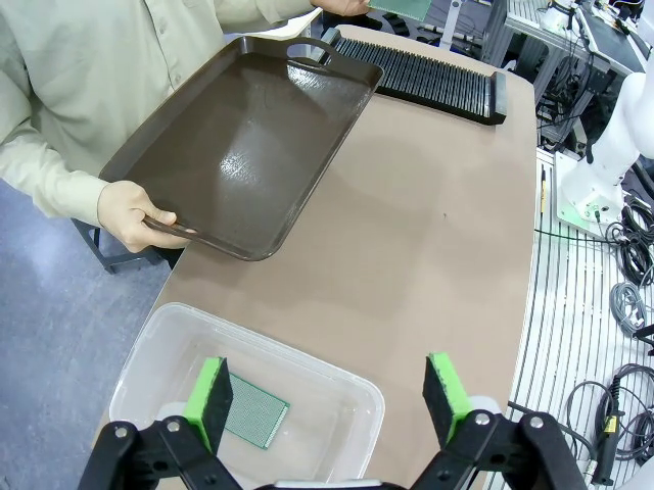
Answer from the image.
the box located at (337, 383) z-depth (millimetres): 465
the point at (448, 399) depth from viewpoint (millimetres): 109
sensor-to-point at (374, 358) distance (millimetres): 537
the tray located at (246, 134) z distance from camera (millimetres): 524
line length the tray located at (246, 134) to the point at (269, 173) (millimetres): 87
